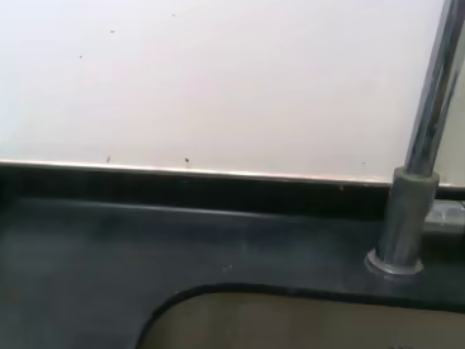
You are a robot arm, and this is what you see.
[request] which way sideways does the faucet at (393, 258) need to go in the picture to line up with the gripper?
A. left
B. right
[reply] A
[request] Is a 56 centimeters forward movement of the gripper going to overshoot the faucet with the fingertips?
A. Yes
B. No
[reply] A
